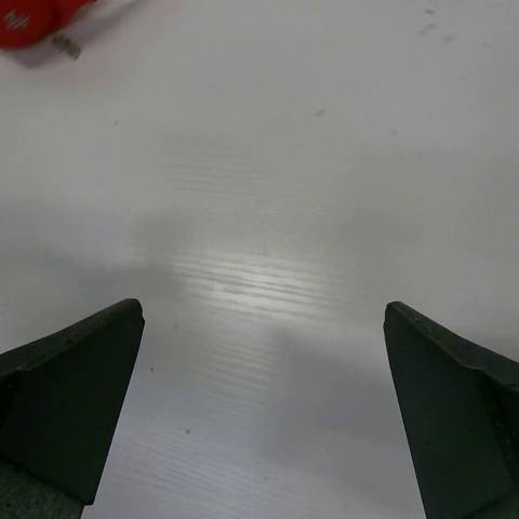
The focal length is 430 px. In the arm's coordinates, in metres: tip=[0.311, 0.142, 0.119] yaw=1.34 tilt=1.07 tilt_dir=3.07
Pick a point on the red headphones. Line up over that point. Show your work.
Red headphones: at (0, 24)
Going straight down, the gripper lands at: (315, 319)
Offset right in the picture ~ -0.206 m
Offset up in the picture ~ 0.197 m
Picture right, in the arm's axes = (cos(yaw), sin(yaw)) = (cos(1.34), sin(1.34)) = (0.229, 0.973)
Picture up, in the arm's axes = (-sin(yaw), cos(yaw)) = (-0.973, 0.229)
Move = offset right * picture right + offset up * picture up = -0.206 * (0.229, 0.973) + 0.197 * (-0.973, 0.229) = (-0.239, -0.155) m
New position = tip + move = (0.311, 0.142) + (-0.239, -0.155) = (0.072, -0.013) m
Length of the move = sqrt((-0.239)**2 + (-0.155)**2) = 0.285 m
Lined up before moving (within 0.02 m)? 0.285 >= 0.02, so no
